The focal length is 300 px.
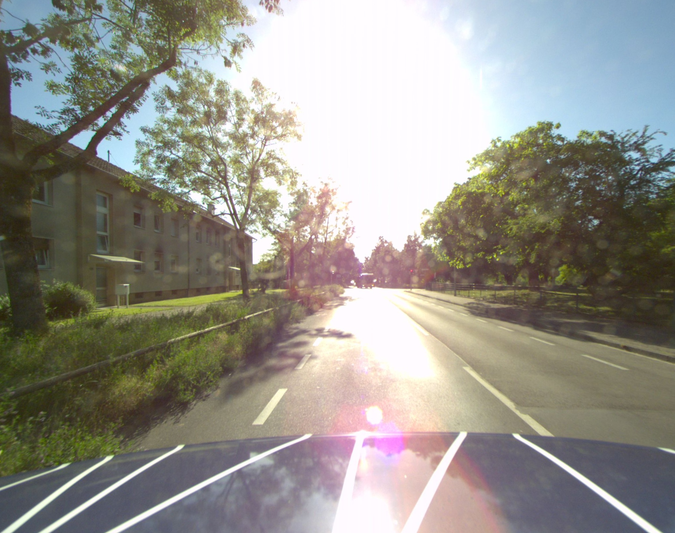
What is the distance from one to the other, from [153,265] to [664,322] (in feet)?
85.0

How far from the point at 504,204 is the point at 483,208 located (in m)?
4.71

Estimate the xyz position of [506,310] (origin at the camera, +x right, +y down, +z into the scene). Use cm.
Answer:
(868, 228, 1461)

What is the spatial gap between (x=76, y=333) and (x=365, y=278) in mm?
65973

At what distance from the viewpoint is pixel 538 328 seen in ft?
31.9

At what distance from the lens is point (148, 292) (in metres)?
20.6

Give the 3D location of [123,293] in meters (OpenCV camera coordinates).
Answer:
(-10.34, 1.36, 15.60)

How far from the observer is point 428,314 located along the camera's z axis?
14032 mm

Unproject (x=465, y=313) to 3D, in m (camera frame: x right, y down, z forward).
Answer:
(6.60, 2.40, 14.76)

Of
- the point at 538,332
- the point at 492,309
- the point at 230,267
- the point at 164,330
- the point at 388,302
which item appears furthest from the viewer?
the point at 230,267

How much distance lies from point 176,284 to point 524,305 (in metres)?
23.9

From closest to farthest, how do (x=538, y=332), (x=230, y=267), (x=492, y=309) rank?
(x=538, y=332)
(x=492, y=309)
(x=230, y=267)

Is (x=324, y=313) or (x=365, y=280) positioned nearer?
(x=324, y=313)

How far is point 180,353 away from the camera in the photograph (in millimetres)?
5099

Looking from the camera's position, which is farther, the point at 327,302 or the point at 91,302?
the point at 327,302

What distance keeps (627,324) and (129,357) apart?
1332cm

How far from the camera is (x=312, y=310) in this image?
595 inches

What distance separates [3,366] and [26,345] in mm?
641

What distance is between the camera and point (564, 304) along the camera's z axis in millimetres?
14139

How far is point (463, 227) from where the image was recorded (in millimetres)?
21970

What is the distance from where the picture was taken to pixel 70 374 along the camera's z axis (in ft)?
13.4

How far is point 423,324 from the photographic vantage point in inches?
424

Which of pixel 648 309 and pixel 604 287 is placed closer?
pixel 648 309
